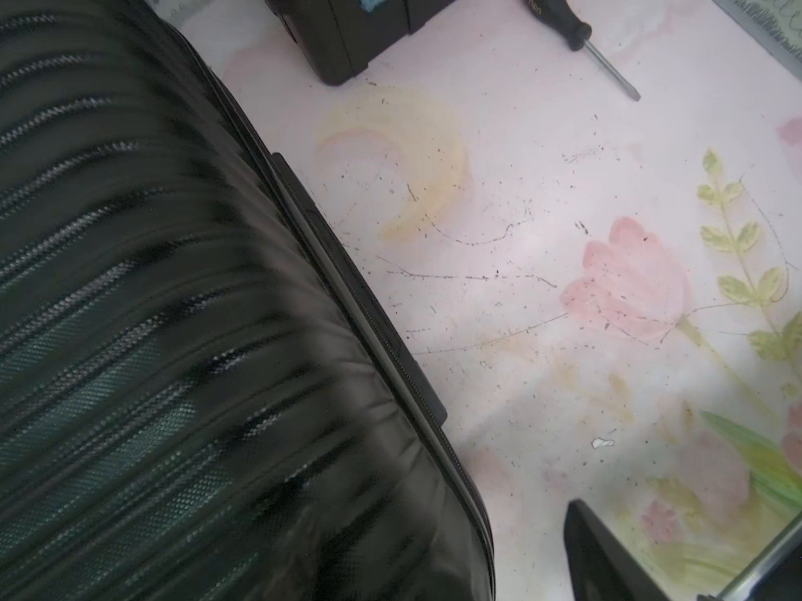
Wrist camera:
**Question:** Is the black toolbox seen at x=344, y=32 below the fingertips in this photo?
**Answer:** No.

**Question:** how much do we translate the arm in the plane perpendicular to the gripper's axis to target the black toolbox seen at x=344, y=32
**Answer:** 8.6 centimetres left and 15.1 centimetres up to line up with the black toolbox seen at x=344, y=32.

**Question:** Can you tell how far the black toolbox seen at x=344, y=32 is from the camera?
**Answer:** It's about 30.9 centimetres away.

